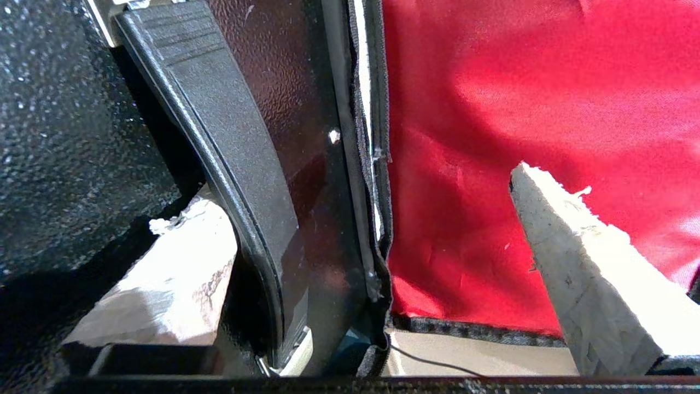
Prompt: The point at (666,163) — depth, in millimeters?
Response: 189 millimeters

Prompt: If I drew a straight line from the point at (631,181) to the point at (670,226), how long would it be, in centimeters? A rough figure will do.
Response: 4 centimeters

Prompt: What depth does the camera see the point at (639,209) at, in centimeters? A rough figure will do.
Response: 21 centimeters

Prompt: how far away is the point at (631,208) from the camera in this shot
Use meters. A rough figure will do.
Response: 0.21 meters

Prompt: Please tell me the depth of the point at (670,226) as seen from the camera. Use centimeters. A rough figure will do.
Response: 21 centimeters

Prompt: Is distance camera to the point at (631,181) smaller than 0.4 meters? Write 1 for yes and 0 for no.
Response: 1

